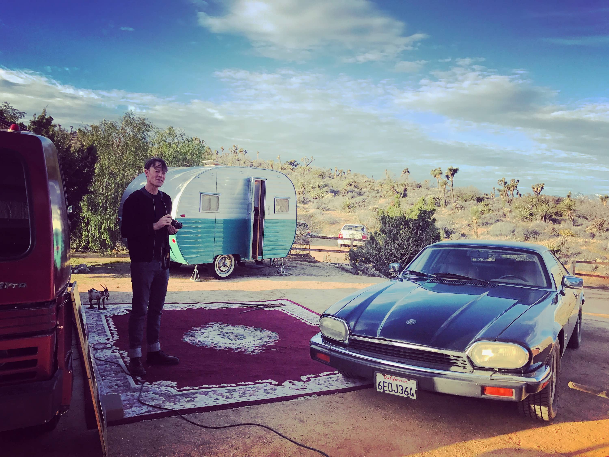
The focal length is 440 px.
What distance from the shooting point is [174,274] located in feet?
40.1

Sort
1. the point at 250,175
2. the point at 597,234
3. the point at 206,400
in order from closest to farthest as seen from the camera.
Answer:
the point at 206,400
the point at 250,175
the point at 597,234

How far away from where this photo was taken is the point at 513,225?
99.3 ft

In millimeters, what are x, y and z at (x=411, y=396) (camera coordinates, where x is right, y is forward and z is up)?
(809, 3320, -1275)

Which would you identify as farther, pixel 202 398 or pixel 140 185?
pixel 140 185

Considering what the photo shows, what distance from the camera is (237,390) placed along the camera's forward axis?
4.11 meters

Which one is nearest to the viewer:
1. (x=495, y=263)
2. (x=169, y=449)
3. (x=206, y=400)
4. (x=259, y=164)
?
(x=169, y=449)

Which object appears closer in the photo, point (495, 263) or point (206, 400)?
point (206, 400)

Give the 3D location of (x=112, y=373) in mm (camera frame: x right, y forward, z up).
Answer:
(-1922, 4387, -1449)

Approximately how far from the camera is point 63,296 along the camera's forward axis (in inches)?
110

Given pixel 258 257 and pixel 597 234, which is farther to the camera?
pixel 597 234

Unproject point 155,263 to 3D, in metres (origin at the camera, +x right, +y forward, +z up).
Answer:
(-1.47, 4.34, -0.35)

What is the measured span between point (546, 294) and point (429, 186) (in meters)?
47.9

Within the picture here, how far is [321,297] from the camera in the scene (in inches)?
369

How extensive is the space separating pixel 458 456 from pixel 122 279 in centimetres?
935

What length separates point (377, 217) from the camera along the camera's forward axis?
18516 mm

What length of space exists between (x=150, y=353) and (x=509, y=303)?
357cm

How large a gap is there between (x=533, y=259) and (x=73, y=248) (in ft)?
48.7

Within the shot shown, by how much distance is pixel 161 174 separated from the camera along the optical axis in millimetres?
4363

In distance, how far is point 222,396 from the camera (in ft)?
12.9

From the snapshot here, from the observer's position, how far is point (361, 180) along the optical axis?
177 ft

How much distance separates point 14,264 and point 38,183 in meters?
0.49

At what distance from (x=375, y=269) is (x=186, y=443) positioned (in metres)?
13.9
